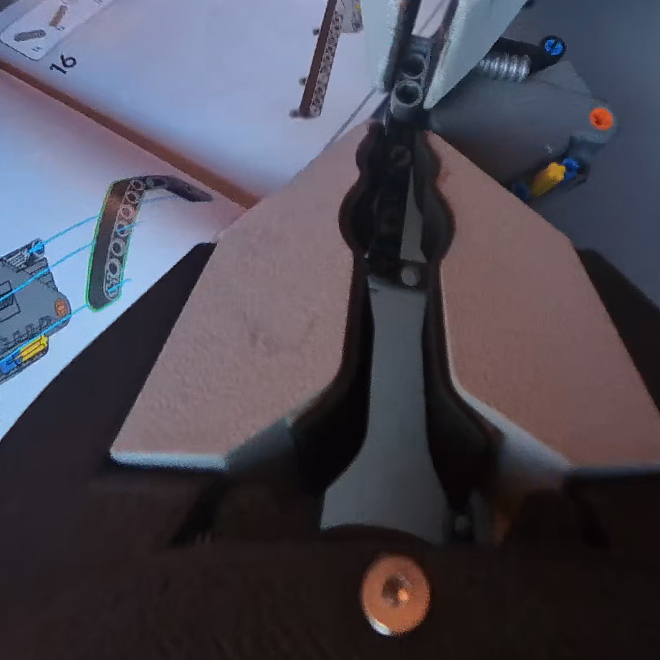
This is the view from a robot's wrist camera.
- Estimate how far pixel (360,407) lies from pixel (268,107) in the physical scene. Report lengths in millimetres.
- 150 millimetres
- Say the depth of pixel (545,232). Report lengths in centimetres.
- 9.4 centimetres
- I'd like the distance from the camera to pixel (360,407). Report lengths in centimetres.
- 8.4 centimetres
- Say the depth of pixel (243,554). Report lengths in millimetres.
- 60 millimetres
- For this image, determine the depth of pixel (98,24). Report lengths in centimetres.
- 20.2 centimetres
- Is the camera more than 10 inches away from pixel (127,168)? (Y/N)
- N
